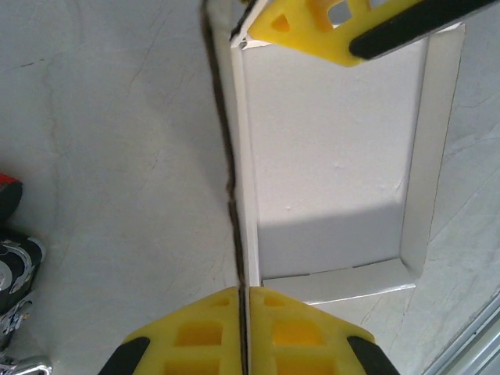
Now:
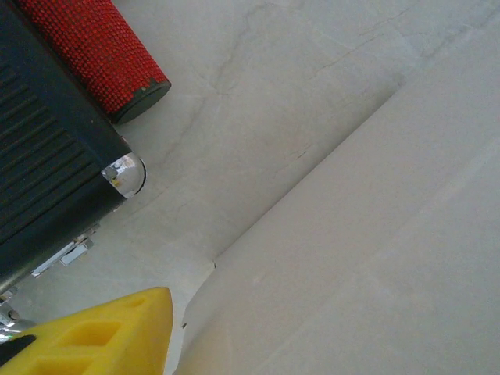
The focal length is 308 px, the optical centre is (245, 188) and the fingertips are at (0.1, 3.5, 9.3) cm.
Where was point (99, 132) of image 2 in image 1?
out of view
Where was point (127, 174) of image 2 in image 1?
out of view
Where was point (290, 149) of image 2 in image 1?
[142, 165]
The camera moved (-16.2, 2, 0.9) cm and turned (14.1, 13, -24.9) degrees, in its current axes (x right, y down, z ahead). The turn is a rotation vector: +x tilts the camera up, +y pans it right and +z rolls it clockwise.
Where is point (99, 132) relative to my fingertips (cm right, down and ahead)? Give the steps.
Match in image 1: out of view, so can't triangulate
Depth by eye ≈ 12.3 cm
Right of the camera = (x − centre x) × depth ÷ focal length = (99 − 245) × 12.3 ÷ 308 = -5.8 cm
Down from the camera = (y − centre y) × depth ÷ focal length = (132 − 188) × 12.3 ÷ 308 = -2.2 cm
From the fingertips = (right, down, depth) − fingertips = (-5.8, -2.2, 12.3) − (0.1, 3.5, 9.3) = (-5.9, -5.7, 3.0) cm
If I closed now, would that point be between the fingertips? no
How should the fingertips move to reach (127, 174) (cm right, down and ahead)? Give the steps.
Match in image 1: out of view, so can't triangulate
Depth by eye ≈ 12.6 cm
Right of the camera = (x − centre x) × depth ÷ focal length = (127 − 245) × 12.6 ÷ 308 = -4.8 cm
Down from the camera = (y − centre y) × depth ÷ focal length = (174 − 188) × 12.6 ÷ 308 = -0.6 cm
From the fingertips = (right, down, depth) − fingertips = (-4.8, -0.6, 12.6) − (0.1, 3.5, 9.3) = (-4.9, -4.1, 3.3) cm
If I closed now, would that point be between the fingertips? no
